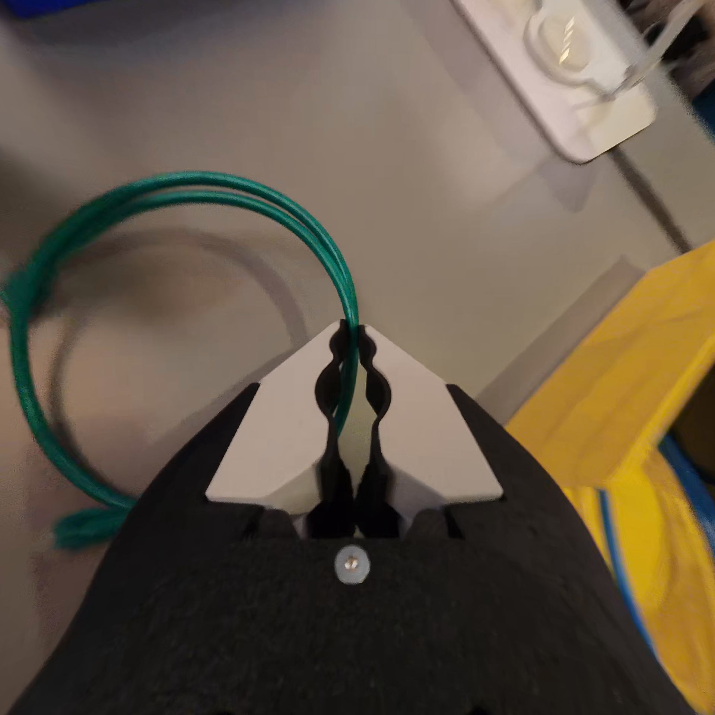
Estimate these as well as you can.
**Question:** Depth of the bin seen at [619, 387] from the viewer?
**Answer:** about 15.8 centimeters

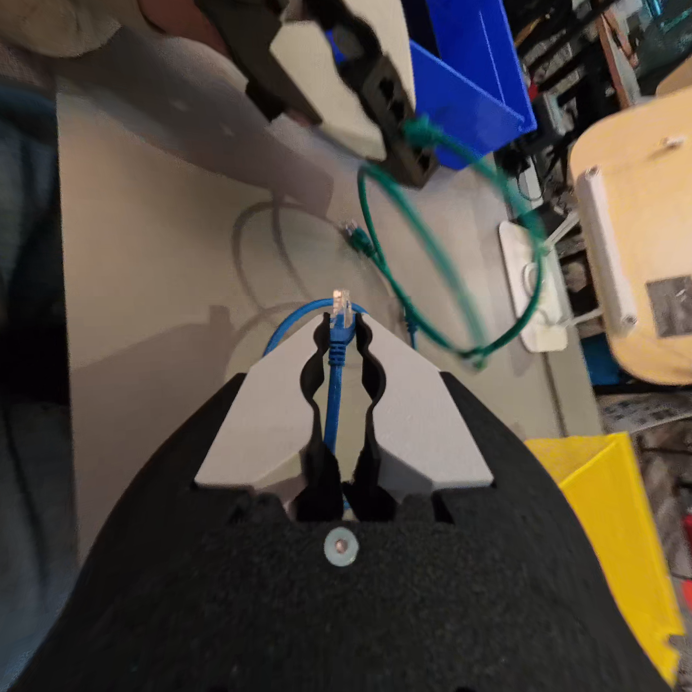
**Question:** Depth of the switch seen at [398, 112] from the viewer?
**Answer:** about 18.9 centimeters

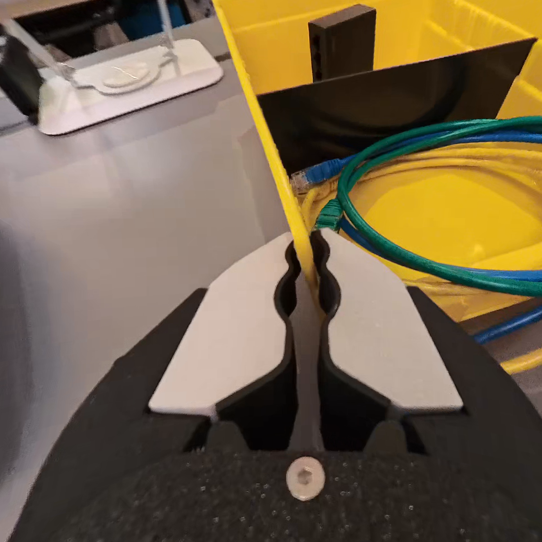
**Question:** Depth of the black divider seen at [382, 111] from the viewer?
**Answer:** about 21.7 centimeters

